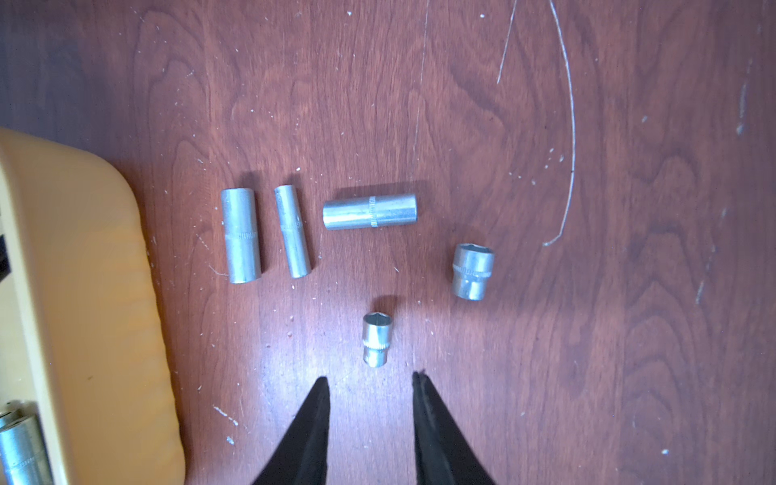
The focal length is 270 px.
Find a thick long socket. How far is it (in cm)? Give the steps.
Location: (241, 235)
Edge pixels: (225, 237), (257, 234)
Size in the image = sqrt((257 - 225)^2 + (237 - 234)^2) = 32 px
True size: about 1.6 cm
Distance from the camera = focal length * true size / size in the image = 270 * 1.6 / 32 = 13.5 cm
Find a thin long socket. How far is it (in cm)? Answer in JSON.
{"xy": [292, 230], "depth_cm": 14.5}
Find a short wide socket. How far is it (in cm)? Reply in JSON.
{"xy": [472, 271], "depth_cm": 12.6}
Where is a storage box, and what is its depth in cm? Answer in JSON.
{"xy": [105, 294], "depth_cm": 13.2}
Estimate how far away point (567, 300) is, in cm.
13.6
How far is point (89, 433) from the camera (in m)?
0.115
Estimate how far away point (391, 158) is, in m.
0.144
